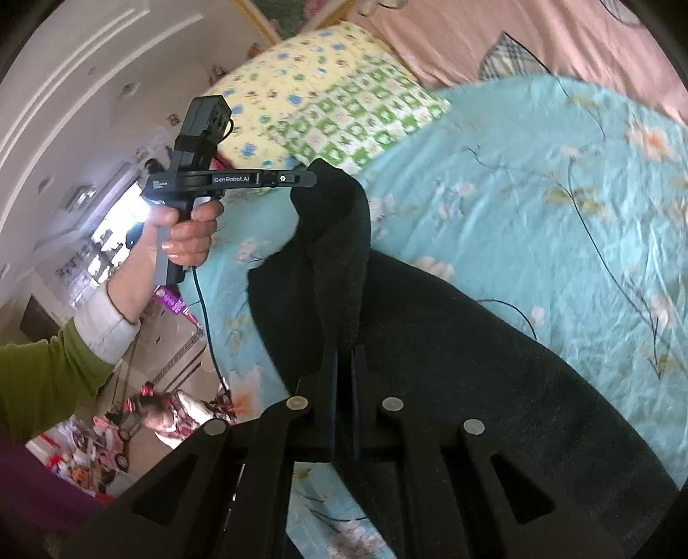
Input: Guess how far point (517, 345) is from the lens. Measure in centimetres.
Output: Roughly 12.1cm
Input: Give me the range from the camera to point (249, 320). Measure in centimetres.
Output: Roughly 32.6cm
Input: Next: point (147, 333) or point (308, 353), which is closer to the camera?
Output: Point (308, 353)
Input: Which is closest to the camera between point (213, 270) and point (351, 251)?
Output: Point (351, 251)
